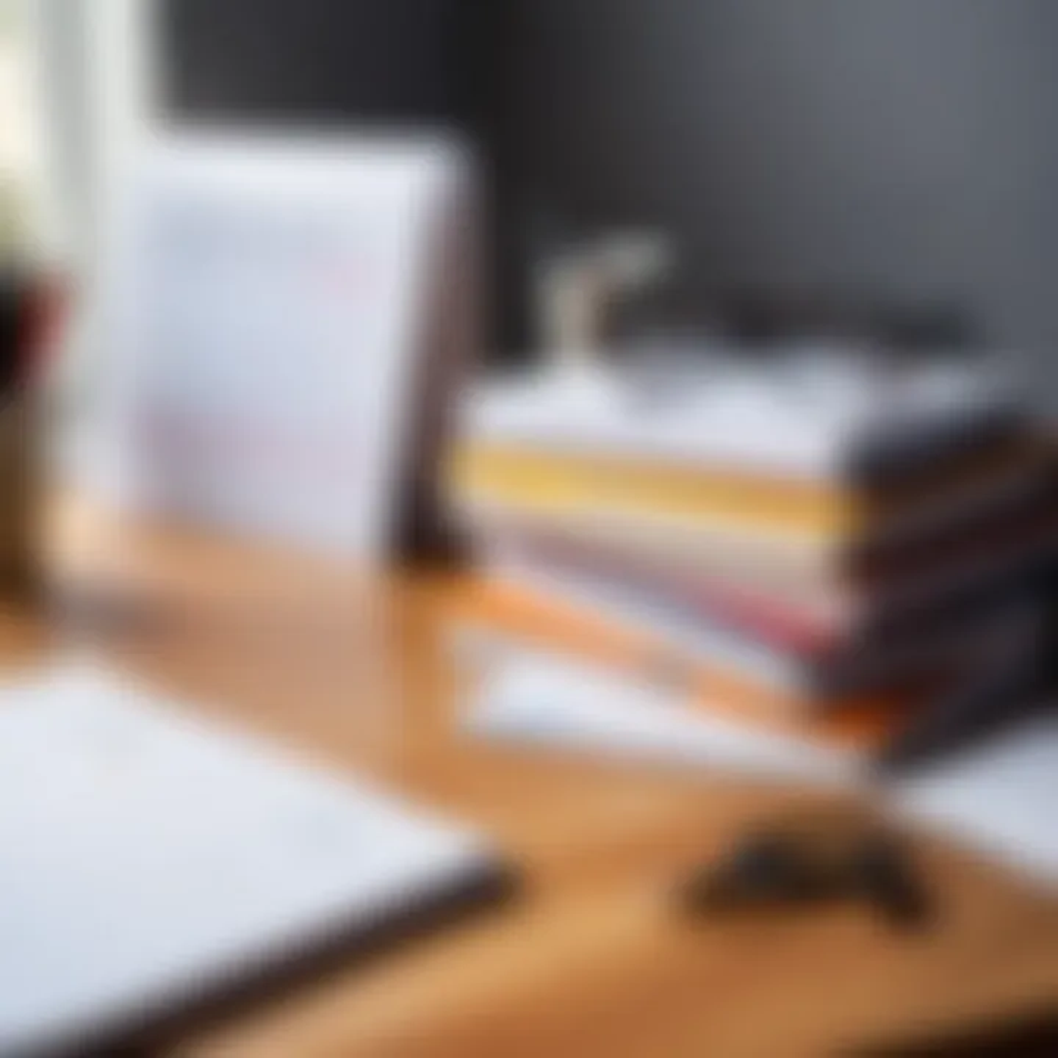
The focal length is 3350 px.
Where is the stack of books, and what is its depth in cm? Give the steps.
Location: (763, 534)
Edges: (454, 503), (1049, 556)
Span in the image = √((1049 - 454)² + (556 - 503)²) = 597 px
Real span ≈ 29.0 cm
Depth = focal length · real span / span in the image = 3350 · 29.0 / 597 = 162.7 cm
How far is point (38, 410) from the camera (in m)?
1.78
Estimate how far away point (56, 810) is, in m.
1.45
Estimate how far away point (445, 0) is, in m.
2.02
